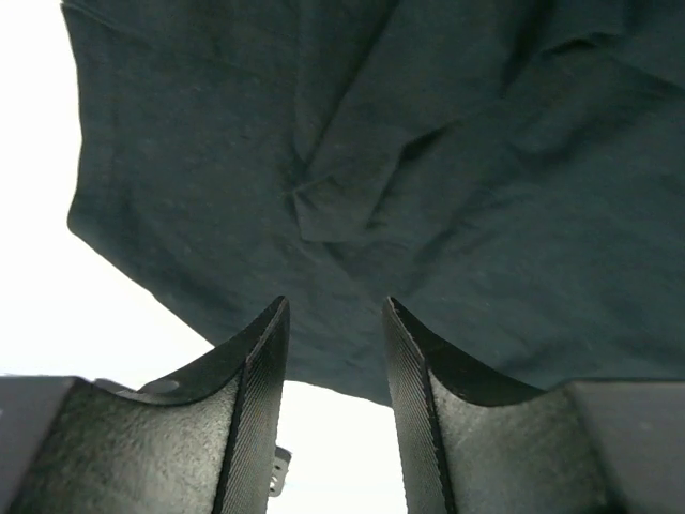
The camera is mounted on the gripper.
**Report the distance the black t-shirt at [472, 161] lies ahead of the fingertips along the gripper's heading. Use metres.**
0.082m

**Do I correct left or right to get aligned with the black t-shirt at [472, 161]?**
right

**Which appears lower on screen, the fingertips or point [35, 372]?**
point [35, 372]

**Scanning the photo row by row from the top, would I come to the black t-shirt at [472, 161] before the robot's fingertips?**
yes

